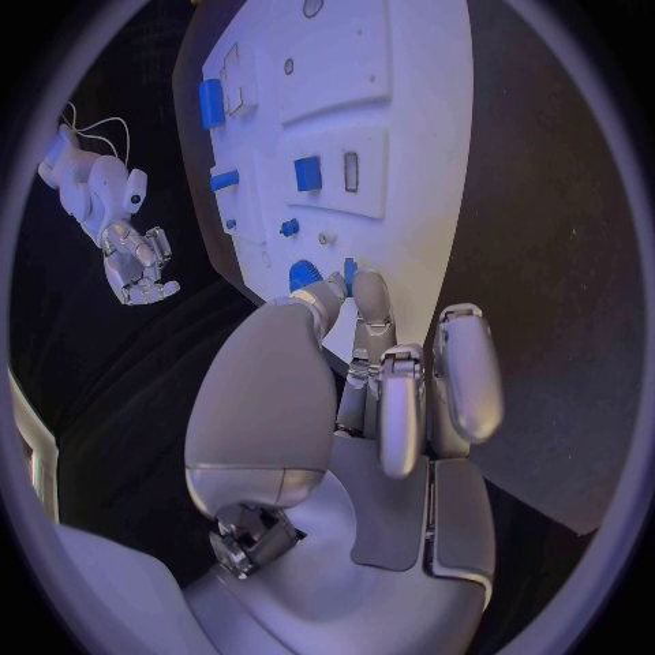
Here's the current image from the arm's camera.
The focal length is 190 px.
Q1. Okay, the round blue knob @ column 303, row 277 versus the spot at pixel column 408, row 280: which one's closer to the camera? Answer in JSON.
A1. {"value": "spot at pixel column 408, row 280"}

Q2. Would the spot at pixel column 476, row 291 be farther from the viewpoint than the spot at pixel column 472, row 225? Answer in JSON.
A2. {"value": true}

Q3. Depth-wise, how much farther is the spot at pixel column 423, row 258 than the spot at pixel column 378, row 158 (millimeters)? A rough figure will do. Answer in JSON.
A3. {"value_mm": 29}

Q4. In terms of depth, which comes first from the camera: the spot at pixel column 249, row 209 or the spot at pixel column 369, row 213? Answer in JSON.
A4. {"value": "spot at pixel column 369, row 213"}

